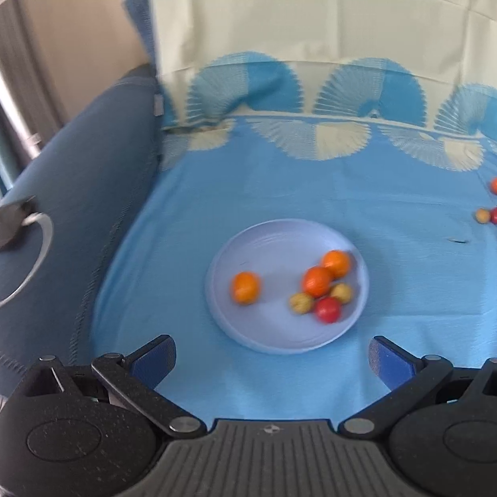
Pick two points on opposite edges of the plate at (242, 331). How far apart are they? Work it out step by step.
True span ≈ 20.1 cm
Edges: (205, 286), (368, 286)
Span in pixels = 368 - 205 = 163 px
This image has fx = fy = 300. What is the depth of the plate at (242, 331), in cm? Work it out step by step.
Distance = focal length × true span / span in pixels = 300 × 20.1 / 163 = 37.0 cm
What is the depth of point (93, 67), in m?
0.636
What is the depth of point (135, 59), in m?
0.643
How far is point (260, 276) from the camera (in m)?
0.390
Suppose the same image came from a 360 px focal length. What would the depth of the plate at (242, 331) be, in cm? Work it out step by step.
Distance = focal length × true span / span in pixels = 360 × 20.1 / 163 = 44.4 cm
